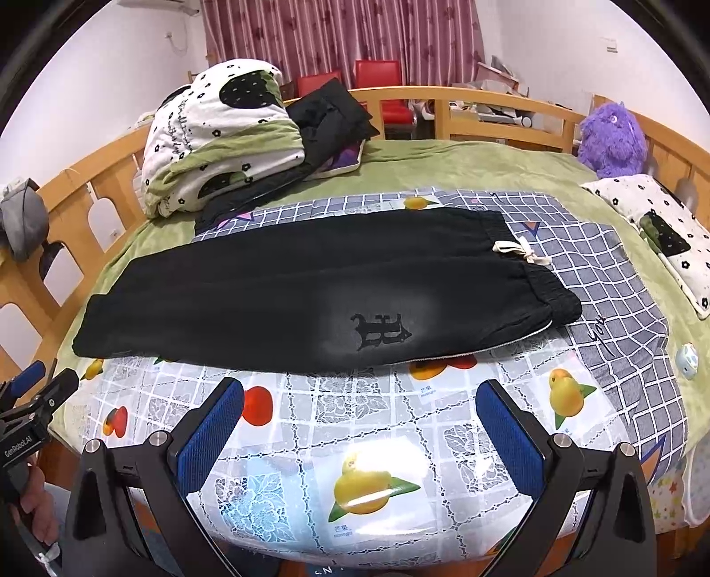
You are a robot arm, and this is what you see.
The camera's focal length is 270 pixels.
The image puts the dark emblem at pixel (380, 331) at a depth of 33cm.
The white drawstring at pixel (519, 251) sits 39cm from the camera.
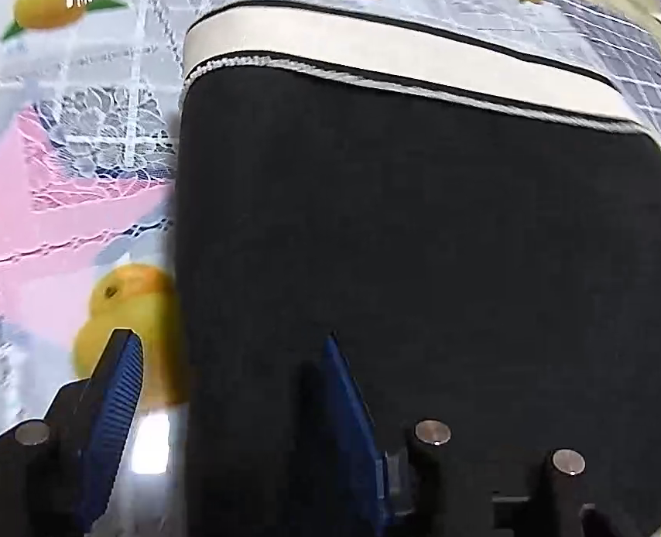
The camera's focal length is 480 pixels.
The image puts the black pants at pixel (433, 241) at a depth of 17cm.
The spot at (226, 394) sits 13cm from the camera.
